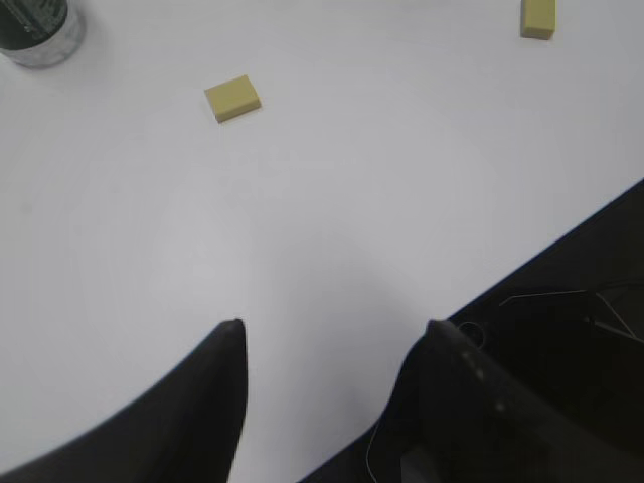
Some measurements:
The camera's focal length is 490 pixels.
**If someone behind the camera can't find the bottle located at (x=41, y=30), should I say check to the right or left of the yellow eraser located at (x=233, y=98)? Format: JSON**
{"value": "left"}

**To come at the bottle located at (x=41, y=30) from its side facing the gripper, should you approach it from its left or right, in the camera's view? Format: JSON**
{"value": "right"}

**Seen from the camera, to align the gripper with the yellow eraser, should I move the yellow eraser right or left? Format: JSON**
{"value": "right"}

